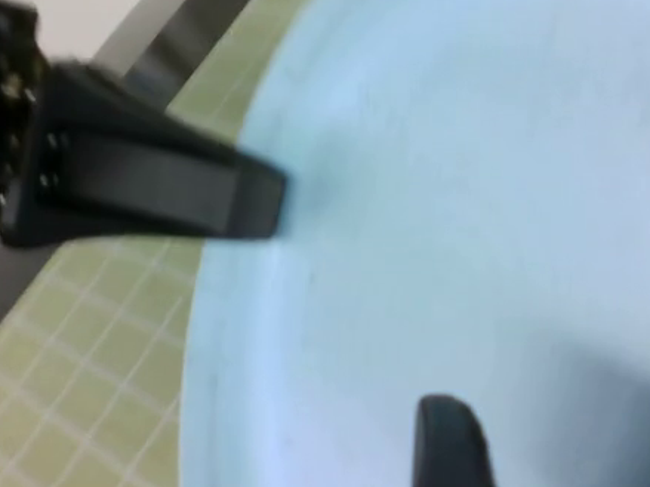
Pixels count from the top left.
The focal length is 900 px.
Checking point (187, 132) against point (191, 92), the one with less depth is point (187, 132).
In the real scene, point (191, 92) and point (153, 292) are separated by 19.4 centimeters, point to point.
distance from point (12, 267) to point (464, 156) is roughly 59.8 centimeters
